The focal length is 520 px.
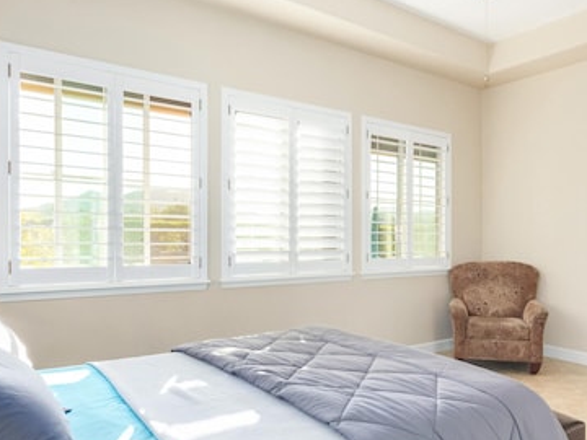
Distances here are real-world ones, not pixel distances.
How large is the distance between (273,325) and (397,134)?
7.06 feet

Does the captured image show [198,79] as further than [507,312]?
No

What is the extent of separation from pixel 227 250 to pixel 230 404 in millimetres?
2310

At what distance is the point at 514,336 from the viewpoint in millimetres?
4191

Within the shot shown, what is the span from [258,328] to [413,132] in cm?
242

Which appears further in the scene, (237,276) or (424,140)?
(424,140)

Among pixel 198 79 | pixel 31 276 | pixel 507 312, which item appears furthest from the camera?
pixel 507 312

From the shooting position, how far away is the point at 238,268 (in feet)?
13.1

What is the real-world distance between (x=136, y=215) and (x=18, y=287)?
30.9 inches

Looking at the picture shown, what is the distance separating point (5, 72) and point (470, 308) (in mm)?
4034

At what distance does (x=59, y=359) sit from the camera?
133 inches

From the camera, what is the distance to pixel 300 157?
14.2 feet

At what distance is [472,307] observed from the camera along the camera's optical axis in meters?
4.82

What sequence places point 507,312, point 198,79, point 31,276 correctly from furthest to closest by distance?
point 507,312, point 198,79, point 31,276

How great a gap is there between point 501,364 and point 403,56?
9.77 feet

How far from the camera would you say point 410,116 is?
5.01 m

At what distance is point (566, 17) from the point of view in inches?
169

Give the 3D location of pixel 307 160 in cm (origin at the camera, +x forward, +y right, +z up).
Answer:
(435, 13, 48)

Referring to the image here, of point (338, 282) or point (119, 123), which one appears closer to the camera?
point (119, 123)

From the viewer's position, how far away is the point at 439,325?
5084mm

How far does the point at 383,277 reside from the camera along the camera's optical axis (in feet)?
15.5

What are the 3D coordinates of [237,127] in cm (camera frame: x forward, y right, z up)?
(405, -40, 68)

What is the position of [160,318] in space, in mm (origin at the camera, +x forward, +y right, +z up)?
(3684, -888, -684)
